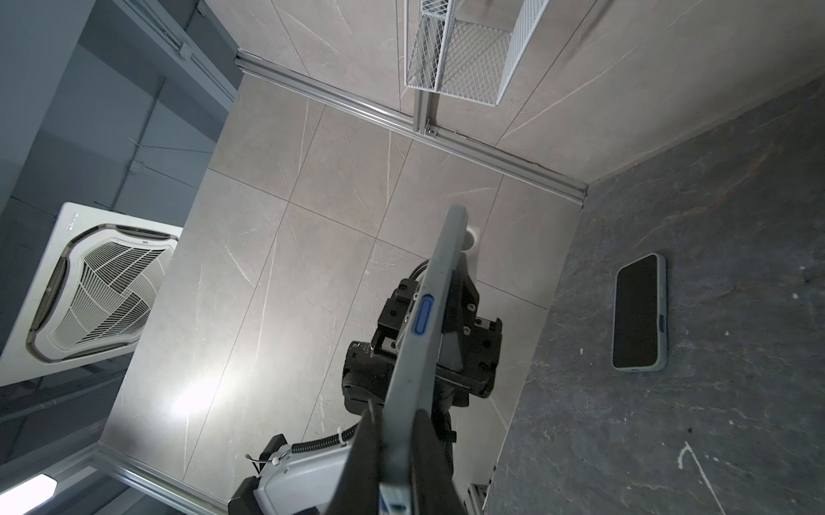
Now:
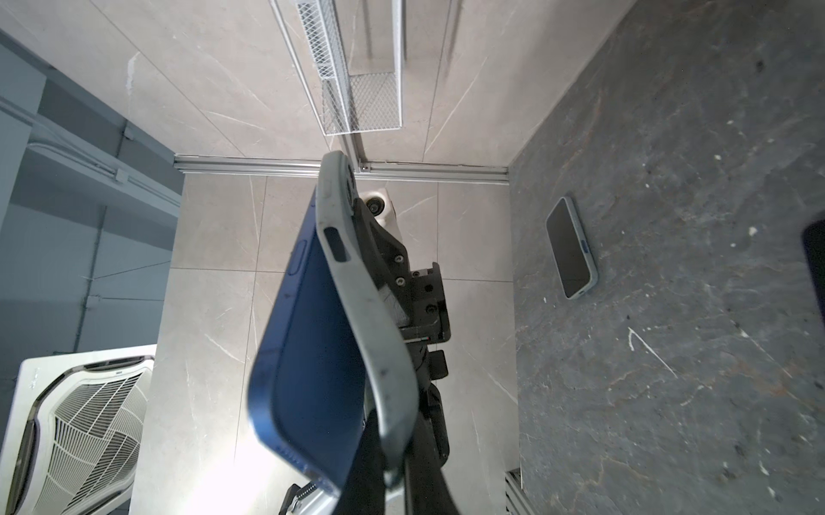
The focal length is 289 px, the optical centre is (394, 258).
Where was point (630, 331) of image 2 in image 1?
[687, 447]
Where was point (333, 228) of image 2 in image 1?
moved
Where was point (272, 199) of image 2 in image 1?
[325, 132]
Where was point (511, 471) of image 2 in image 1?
[476, 485]
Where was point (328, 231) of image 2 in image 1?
moved
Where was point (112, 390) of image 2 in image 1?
[136, 256]
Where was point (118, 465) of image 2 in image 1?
[129, 321]
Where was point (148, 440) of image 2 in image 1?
[153, 322]
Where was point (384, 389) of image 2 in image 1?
moved
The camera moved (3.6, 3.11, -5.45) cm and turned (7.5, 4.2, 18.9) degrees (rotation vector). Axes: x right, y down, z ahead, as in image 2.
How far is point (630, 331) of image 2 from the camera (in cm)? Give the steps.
In image 1: (687, 447)
Lens distortion: small, but non-square pixels can throw off triangulation
Depth by eye ≈ 34.5 cm
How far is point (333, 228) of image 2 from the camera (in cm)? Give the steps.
In image 1: it moved, so can't triangulate
Depth by eye ≈ 11.1 cm
